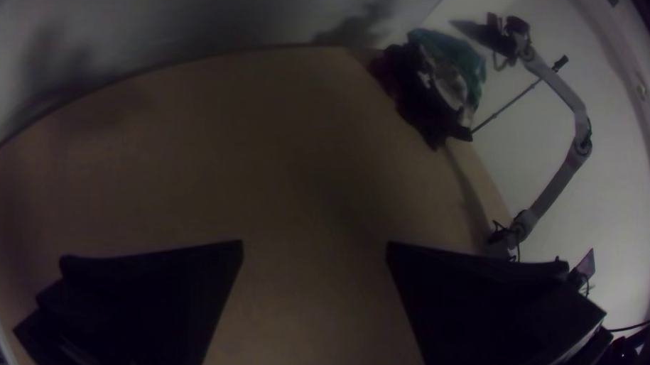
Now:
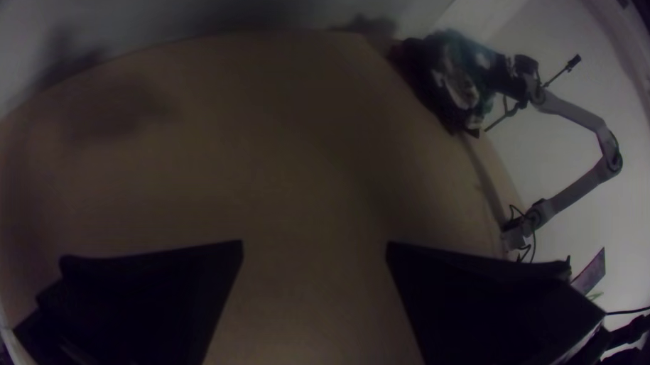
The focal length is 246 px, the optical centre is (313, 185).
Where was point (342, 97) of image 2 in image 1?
[321, 121]
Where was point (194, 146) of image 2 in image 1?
[171, 189]
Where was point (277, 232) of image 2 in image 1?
[257, 272]
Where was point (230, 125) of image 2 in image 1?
[206, 163]
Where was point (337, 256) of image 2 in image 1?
[317, 291]
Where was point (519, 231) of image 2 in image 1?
[504, 244]
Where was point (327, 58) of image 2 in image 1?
[306, 77]
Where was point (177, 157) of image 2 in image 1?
[155, 201]
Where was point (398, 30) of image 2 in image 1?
[380, 39]
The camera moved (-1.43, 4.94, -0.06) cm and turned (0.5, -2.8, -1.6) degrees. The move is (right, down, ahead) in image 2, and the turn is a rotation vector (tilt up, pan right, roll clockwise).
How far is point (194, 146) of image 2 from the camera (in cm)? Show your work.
Same point in image 1: (171, 189)
Lens distortion: too large to triangulate
Depth ≈ 27.2 cm
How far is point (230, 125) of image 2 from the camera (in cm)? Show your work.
Same point in image 1: (206, 163)
Lens distortion: too large to triangulate
Depth ≈ 30.5 cm
